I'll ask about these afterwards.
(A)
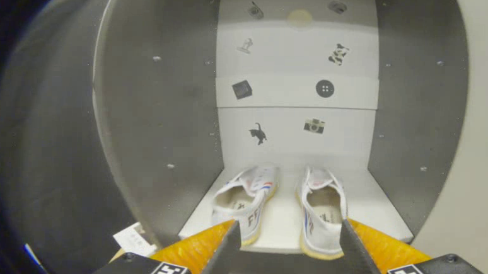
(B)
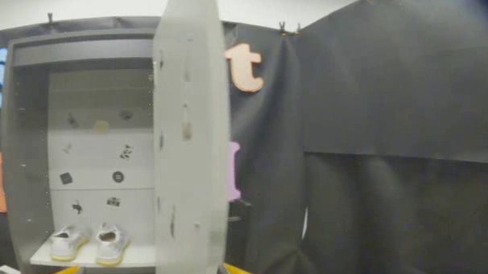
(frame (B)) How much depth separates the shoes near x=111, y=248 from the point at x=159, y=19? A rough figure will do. 59 centimetres
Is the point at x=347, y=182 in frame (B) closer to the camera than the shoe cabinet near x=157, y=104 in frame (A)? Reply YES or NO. NO
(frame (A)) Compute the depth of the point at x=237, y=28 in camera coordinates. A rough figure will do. 38 centimetres
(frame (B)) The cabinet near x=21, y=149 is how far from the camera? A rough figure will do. 47 centimetres
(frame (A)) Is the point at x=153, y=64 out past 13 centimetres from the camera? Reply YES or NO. YES
